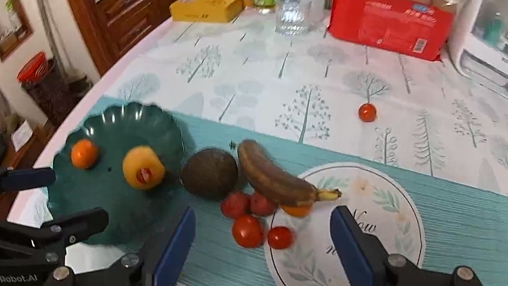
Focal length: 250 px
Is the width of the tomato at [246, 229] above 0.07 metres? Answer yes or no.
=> No
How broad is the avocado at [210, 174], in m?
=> 0.062
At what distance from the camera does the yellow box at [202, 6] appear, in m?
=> 0.577
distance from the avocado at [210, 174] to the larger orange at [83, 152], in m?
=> 0.215
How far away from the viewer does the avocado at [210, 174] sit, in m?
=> 0.269
